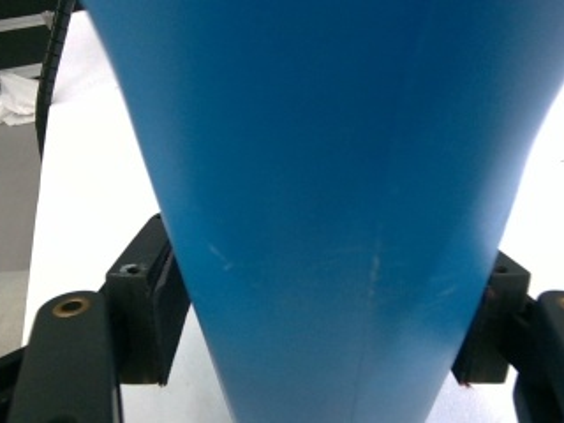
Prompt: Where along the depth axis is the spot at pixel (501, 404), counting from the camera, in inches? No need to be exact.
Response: 5 inches

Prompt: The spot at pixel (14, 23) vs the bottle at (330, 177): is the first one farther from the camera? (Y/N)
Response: Y

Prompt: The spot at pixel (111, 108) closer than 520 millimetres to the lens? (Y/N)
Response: Y

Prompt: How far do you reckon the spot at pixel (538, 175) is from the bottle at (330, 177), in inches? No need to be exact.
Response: 9 inches

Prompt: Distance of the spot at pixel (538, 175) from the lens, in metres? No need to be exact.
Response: 0.23 metres

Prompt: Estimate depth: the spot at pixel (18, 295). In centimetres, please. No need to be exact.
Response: 33 centimetres

